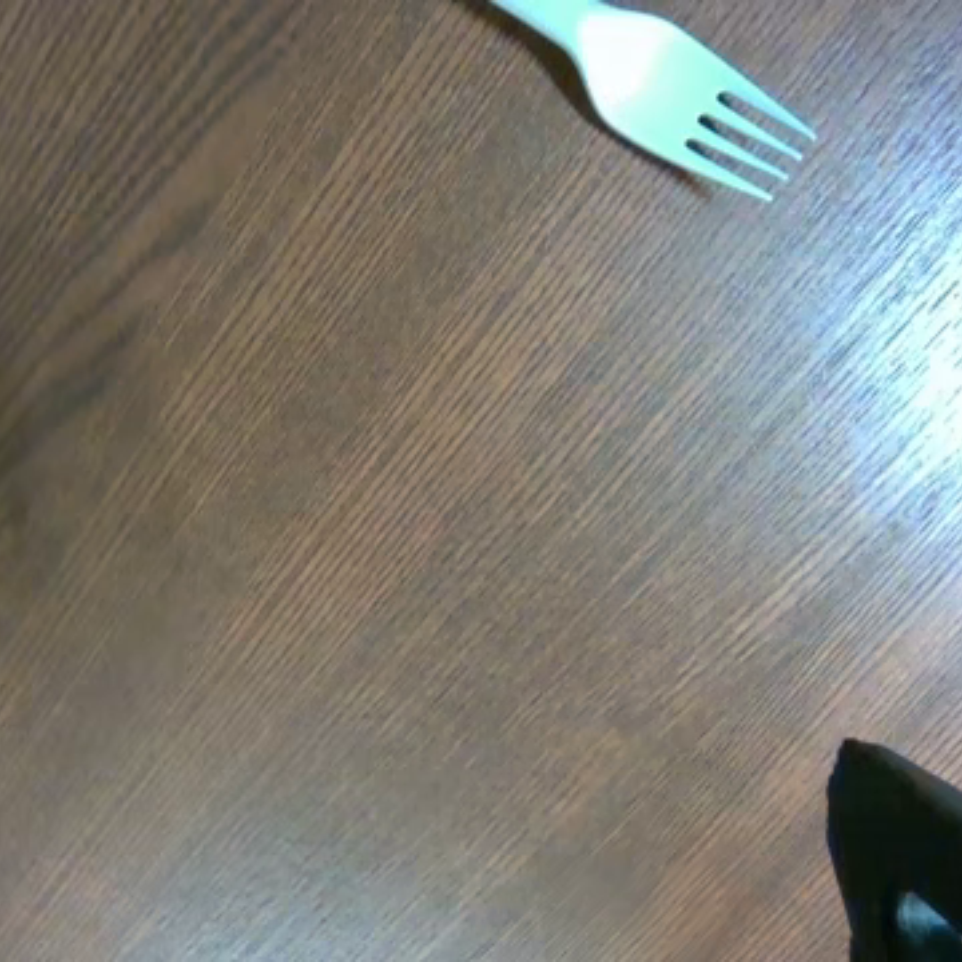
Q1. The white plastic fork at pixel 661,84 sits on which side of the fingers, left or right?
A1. Right.

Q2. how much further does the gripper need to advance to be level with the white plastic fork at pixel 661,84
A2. 152mm.

